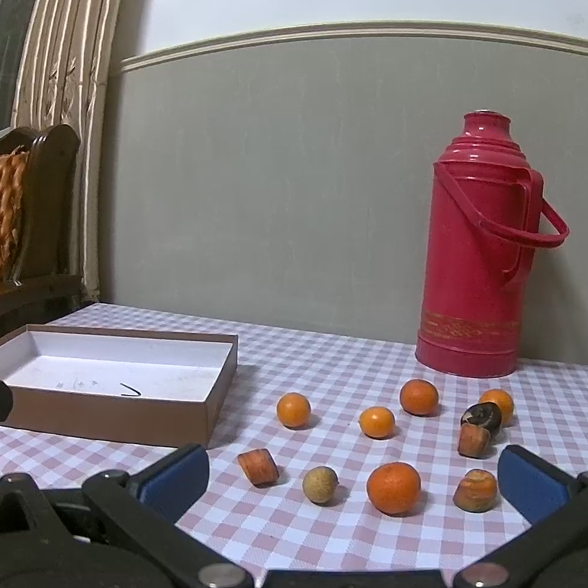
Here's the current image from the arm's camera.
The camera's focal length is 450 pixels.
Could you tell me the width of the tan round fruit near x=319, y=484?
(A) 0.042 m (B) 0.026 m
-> (B) 0.026 m
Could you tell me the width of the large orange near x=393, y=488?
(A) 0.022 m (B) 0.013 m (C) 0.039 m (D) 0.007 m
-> (C) 0.039 m
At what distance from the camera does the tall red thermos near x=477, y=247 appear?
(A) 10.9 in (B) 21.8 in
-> (B) 21.8 in
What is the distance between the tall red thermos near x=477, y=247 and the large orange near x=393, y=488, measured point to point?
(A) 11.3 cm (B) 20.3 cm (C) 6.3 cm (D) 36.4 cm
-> (D) 36.4 cm
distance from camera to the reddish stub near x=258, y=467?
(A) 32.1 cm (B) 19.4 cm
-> (A) 32.1 cm
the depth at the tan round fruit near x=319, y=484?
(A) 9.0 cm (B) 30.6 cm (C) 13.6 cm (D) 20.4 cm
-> (B) 30.6 cm
